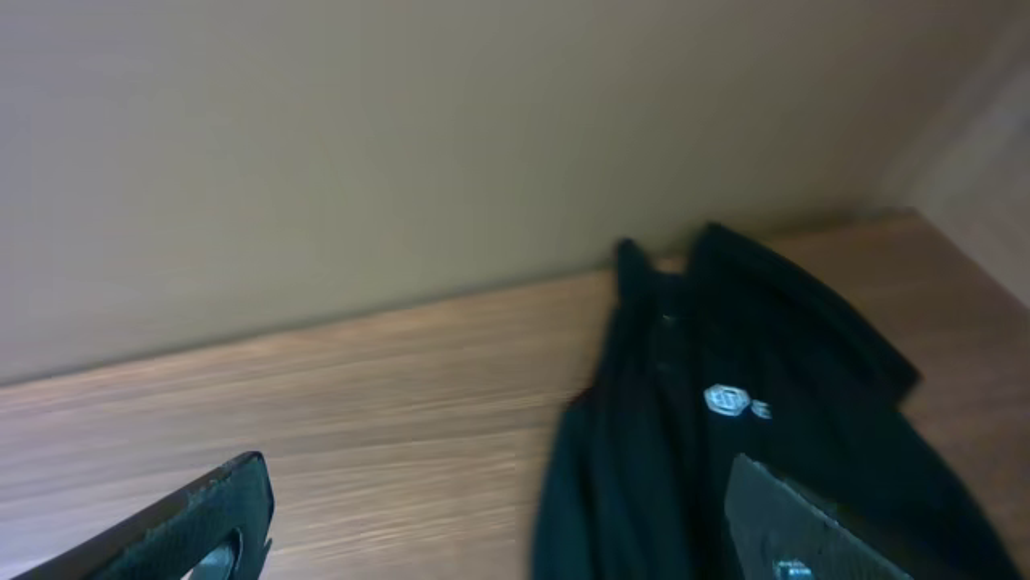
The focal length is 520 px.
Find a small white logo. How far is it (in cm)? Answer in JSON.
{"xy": [728, 400], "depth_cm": 34.5}
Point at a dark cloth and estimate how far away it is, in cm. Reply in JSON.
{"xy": [737, 324], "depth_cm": 38.2}
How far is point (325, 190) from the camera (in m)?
0.338
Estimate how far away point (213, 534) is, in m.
0.075
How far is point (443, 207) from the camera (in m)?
0.369
